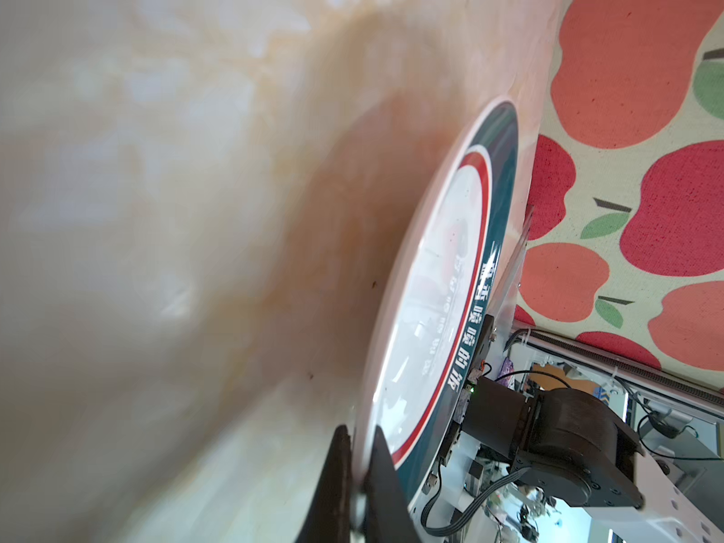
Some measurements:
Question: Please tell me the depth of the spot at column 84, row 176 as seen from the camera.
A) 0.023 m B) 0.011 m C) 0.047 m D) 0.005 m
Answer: C) 0.047 m

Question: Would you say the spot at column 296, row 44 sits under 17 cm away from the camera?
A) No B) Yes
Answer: B) Yes

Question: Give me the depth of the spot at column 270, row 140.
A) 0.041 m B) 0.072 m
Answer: B) 0.072 m

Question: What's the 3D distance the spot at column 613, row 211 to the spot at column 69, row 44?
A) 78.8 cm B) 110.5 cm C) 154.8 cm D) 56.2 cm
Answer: D) 56.2 cm

